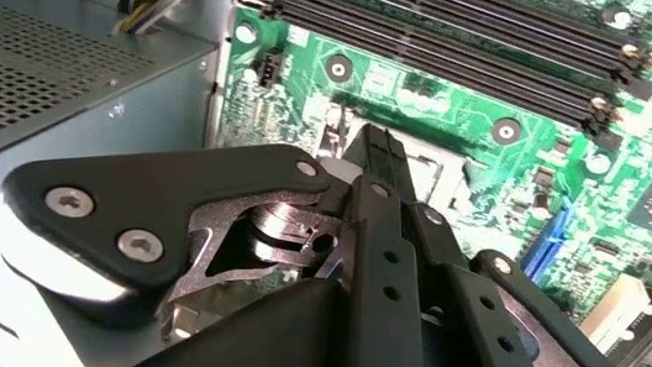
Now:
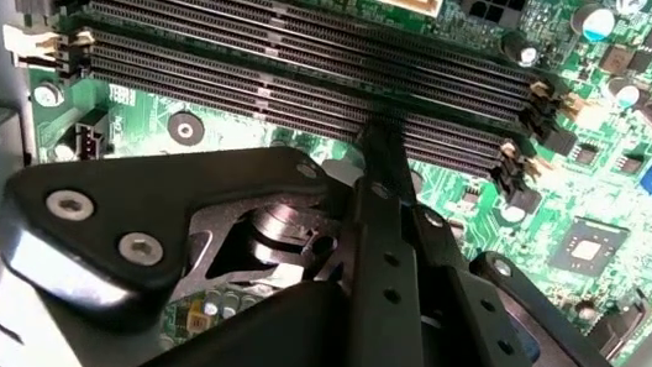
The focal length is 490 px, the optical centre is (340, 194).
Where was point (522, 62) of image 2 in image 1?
[616, 24]
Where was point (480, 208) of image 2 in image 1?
[569, 159]
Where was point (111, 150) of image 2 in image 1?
[279, 80]
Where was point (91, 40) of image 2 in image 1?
out of view
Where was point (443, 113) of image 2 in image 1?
[546, 67]
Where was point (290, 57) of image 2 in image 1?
[429, 13]
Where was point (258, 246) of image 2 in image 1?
moved
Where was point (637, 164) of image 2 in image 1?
out of view
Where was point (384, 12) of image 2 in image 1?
out of view
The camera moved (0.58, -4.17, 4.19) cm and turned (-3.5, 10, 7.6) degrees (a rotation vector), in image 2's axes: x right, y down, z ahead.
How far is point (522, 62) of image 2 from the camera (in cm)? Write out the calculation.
In image 1: (616, 24)
Lens distortion: small
Corrected for the turn = (616, 24) rotated by (3.5, -10, -7.6) degrees = (493, -24)
Shift in y = -24 - 62 = -86 px
Pixels from centre = -24 - 194 = -218 px
Depth = (focal length · move down - pixels from centre · move ahead) / shift = (490 · (-4.17) - (-218) · 4.19) / (-86) = (-2043.3 - (-913.42)) / (-86) = -1129.88 / (-86) = 13.1 cm
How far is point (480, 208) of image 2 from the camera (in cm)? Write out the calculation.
In image 1: (569, 159)
Lens distortion: small
Corrected for the turn = (569, 159) rotated by (3.5, -10, -7.6) degrees = (465, 109)
Shift in y = 109 - 208 = -99 px
Pixels from centre = 109 - 194 = -85 px
Depth = (focal length · move down - pixels from centre · move ahead) / shift = (490 · (-4.17) - (-85) · 4.19) / (-99) = (-2043.3 - (-356.15)) / (-99) = -1687.15 / (-99) = 17.0 cm
